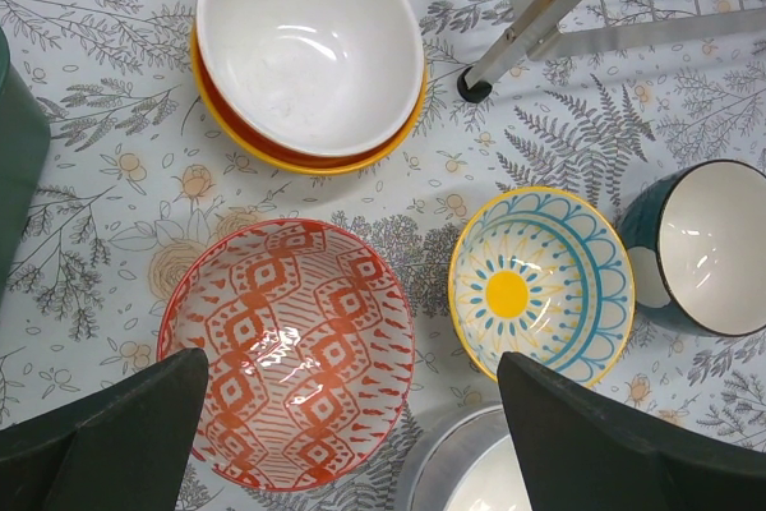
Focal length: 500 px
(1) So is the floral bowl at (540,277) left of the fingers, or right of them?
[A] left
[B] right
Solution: [B] right
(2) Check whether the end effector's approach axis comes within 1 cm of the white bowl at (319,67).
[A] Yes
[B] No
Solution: [B] No
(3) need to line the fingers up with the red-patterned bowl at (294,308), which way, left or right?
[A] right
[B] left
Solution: [B] left
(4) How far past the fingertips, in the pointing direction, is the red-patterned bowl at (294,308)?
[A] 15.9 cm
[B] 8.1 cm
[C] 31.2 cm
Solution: [B] 8.1 cm
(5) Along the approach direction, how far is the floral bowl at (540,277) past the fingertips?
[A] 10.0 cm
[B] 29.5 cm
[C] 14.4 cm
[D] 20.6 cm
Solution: [C] 14.4 cm
